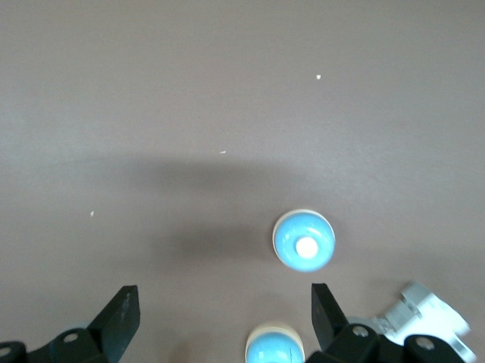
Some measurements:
Is the pale blue dome bell at (304, 236) at a distance of less than 20 cm from the tips of the gripper fingers? Return JSON.
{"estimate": true}
